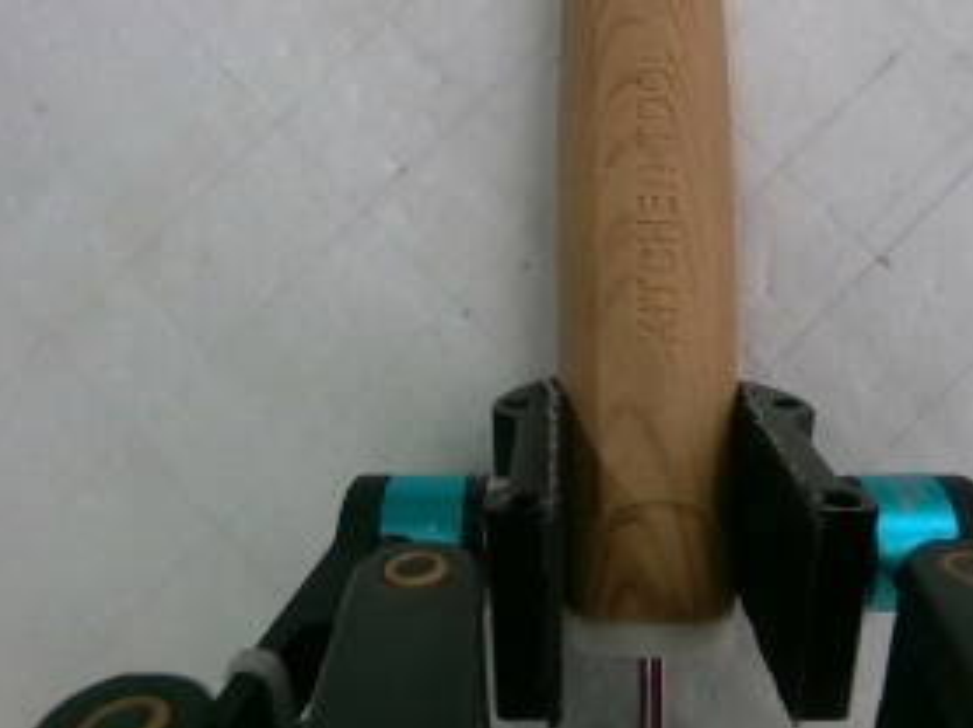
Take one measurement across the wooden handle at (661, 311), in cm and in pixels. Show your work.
True size: about 1.9 cm
Edge pixels: (561, 311), (733, 311)
Apparent size = 733 - 561 = 172 px
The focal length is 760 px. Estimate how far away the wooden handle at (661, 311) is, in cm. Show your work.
Depth = focal length * true size / apparent size = 760 * 1.9 / 172 = 8.4 cm
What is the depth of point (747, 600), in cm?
8.2
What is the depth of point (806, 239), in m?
0.11
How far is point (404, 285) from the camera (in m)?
0.11
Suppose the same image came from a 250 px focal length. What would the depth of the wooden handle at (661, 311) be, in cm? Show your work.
Depth = focal length * true size / apparent size = 250 * 1.9 / 172 = 2.8 cm
